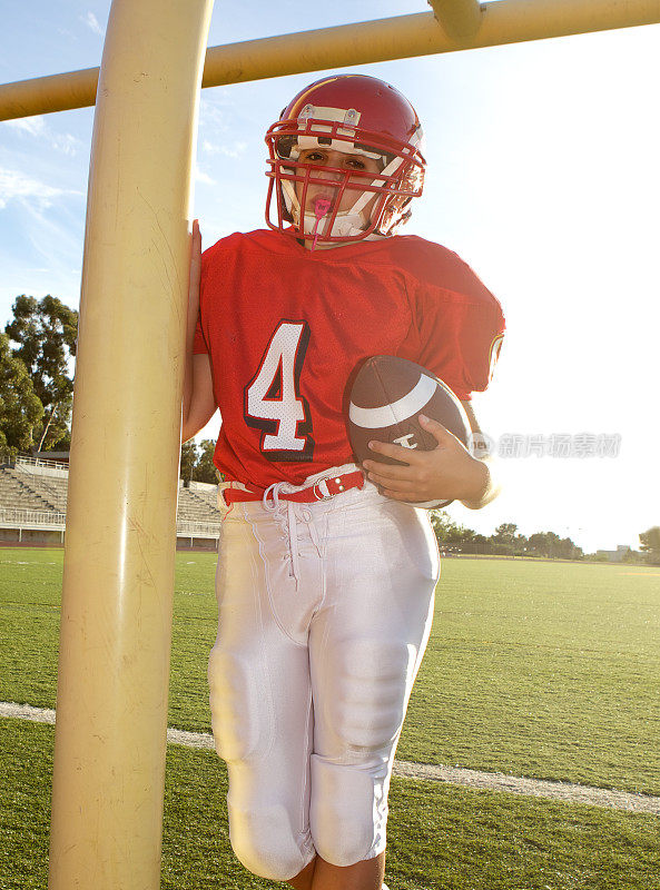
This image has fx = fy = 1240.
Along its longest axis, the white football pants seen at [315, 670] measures 2.1 feet.
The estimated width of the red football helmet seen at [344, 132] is 0.9 feet.
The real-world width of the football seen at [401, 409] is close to 0.5 feet.
